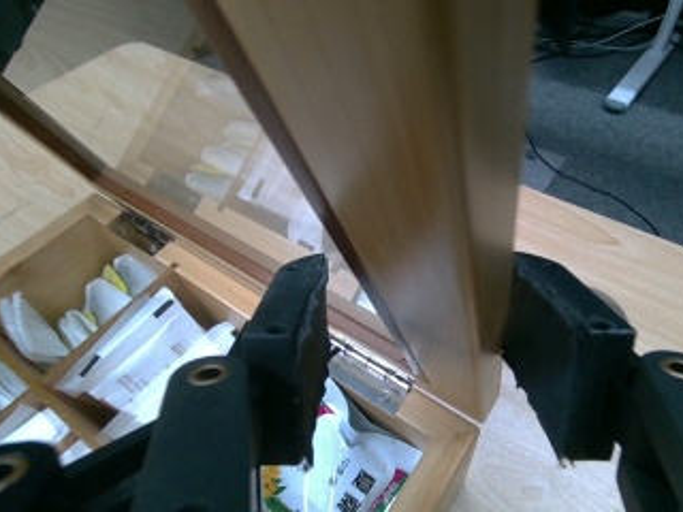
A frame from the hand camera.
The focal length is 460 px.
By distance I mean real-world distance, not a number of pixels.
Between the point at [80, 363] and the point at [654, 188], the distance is 53.7 inches.
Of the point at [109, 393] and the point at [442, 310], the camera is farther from the point at [109, 393].
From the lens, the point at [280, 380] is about 2.9 inches away.
